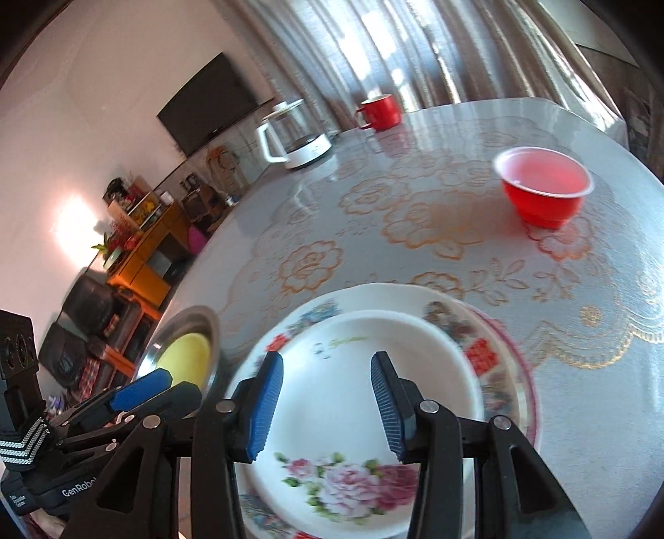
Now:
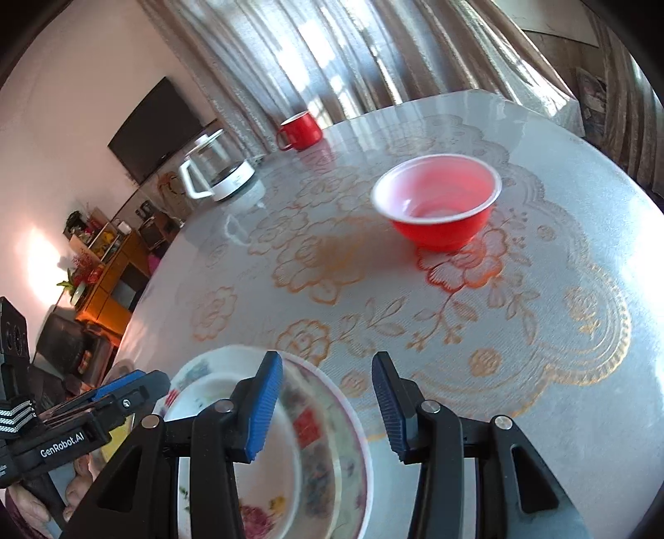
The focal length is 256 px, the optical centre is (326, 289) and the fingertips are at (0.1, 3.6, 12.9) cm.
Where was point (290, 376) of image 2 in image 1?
[458, 309]
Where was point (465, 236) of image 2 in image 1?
[566, 216]
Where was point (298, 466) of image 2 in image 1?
[476, 394]
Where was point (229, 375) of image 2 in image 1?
[370, 314]
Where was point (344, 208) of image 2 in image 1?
[447, 182]
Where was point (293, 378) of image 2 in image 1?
[461, 311]
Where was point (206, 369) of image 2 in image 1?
[332, 310]
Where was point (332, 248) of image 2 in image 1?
[445, 213]
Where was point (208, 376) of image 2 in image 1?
[336, 317]
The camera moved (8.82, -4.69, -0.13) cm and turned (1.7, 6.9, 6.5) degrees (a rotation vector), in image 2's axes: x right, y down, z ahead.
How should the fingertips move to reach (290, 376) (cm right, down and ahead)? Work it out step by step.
In image 1: (458, 309)
Lens distortion: too large to triangulate
Depth ~ 15.8 cm
Right of the camera ~ -2.3 cm
Down from the camera ~ 5.6 cm
Offset = (right, down, depth) - fingertips = (-2.3, 5.6, 15.8) - (0.1, 3.6, 12.9) = (-2.4, 2.0, 2.9) cm
Between the fingers? no
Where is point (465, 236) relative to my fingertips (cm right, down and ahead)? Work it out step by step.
In image 1: (566, 216)
Lens distortion: too large to triangulate
Depth ~ 18.1 cm
Right of the camera ~ 11.3 cm
Down from the camera ~ -4.3 cm
Offset = (right, down, depth) - fingertips = (11.3, -4.3, 18.1) - (0.1, 3.6, 12.9) = (11.2, -7.9, 5.2) cm
Between the fingers? no
